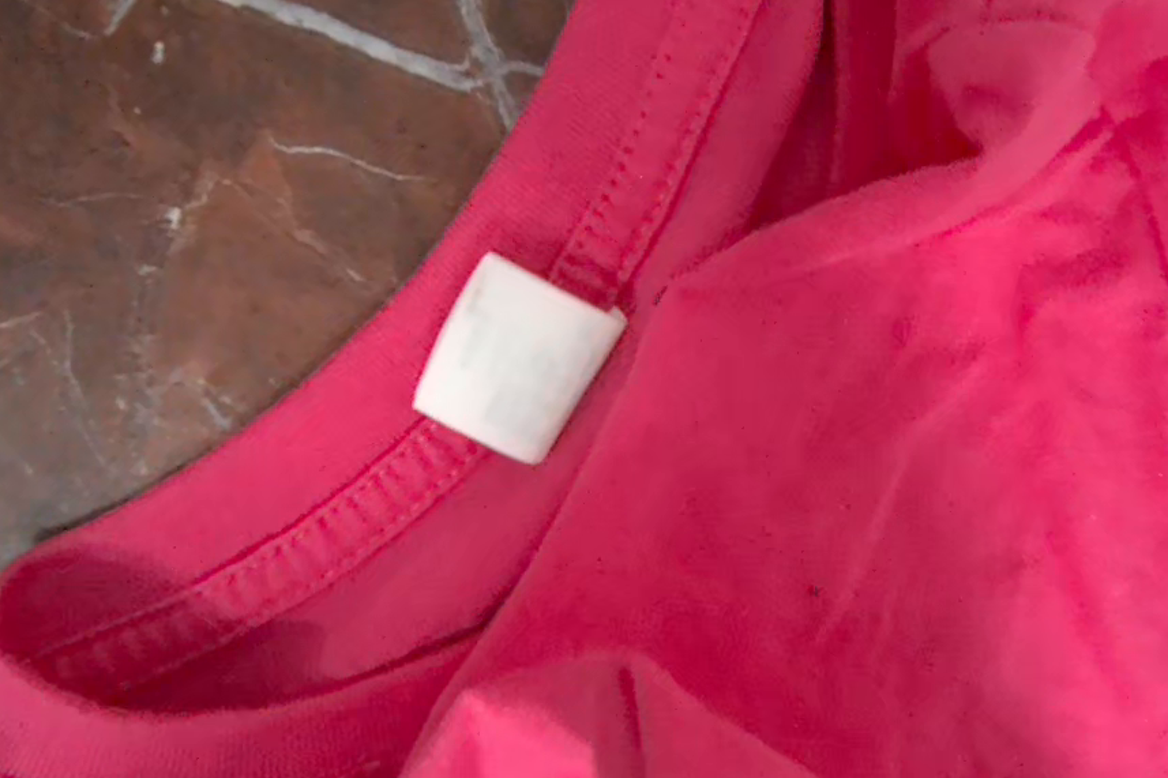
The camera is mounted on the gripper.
the white neck label measured width = 24 mm
more distant: the white neck label or the pink t-shirt = the pink t-shirt
spatial distance the white neck label at (x=524, y=342) to the pink t-shirt at (x=1123, y=695) = 122 mm
